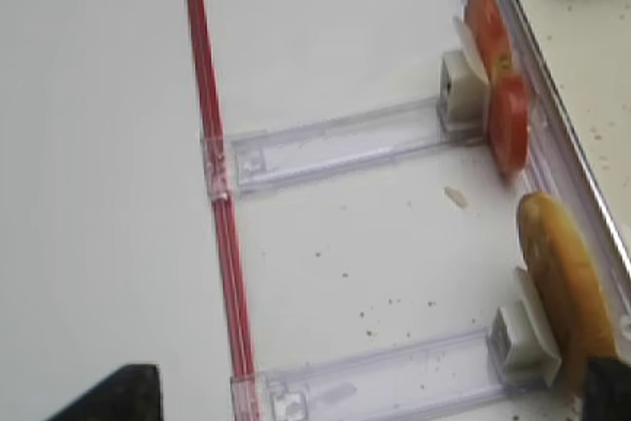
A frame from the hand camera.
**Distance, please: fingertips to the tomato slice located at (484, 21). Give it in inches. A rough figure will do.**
~11 inches

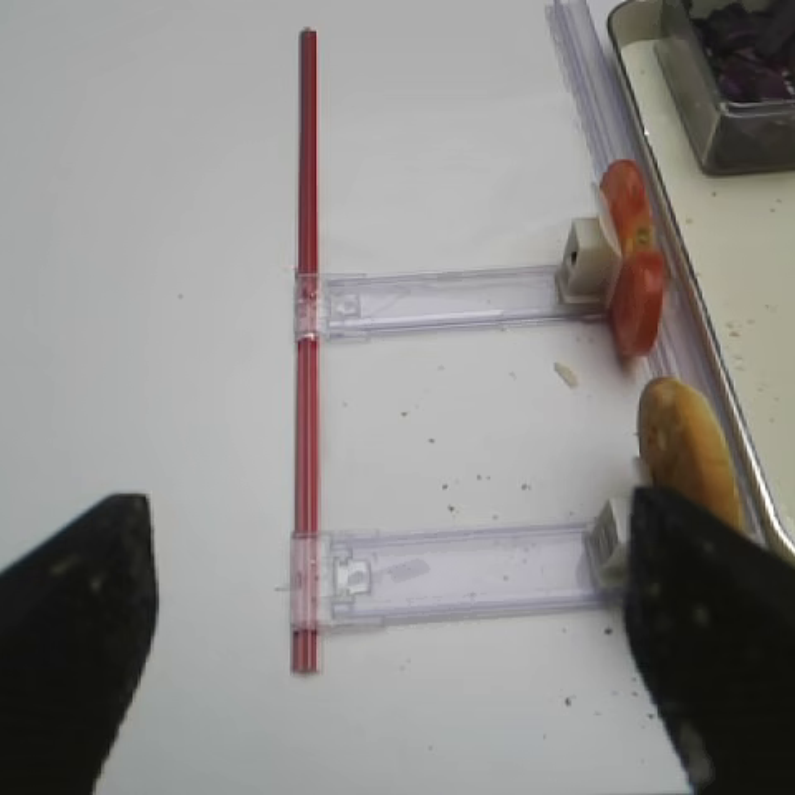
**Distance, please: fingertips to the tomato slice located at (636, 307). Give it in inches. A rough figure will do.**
~10 inches

